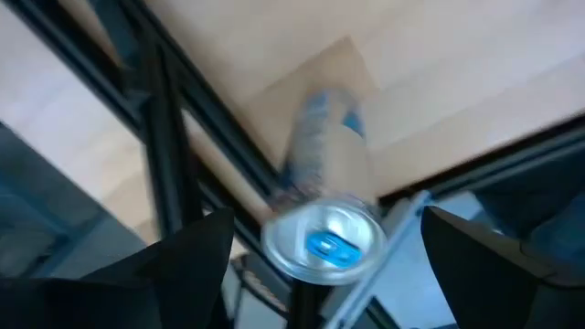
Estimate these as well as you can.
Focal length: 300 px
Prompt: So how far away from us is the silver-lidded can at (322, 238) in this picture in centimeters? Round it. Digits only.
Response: 14

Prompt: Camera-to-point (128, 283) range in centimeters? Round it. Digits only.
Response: 5

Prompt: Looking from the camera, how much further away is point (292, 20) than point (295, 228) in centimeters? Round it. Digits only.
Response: 7

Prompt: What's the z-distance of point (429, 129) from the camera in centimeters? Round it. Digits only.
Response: 24

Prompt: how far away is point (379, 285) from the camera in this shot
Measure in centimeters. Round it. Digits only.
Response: 36

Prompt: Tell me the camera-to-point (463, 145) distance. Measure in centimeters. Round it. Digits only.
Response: 25

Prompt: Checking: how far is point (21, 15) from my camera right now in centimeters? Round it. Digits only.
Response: 21

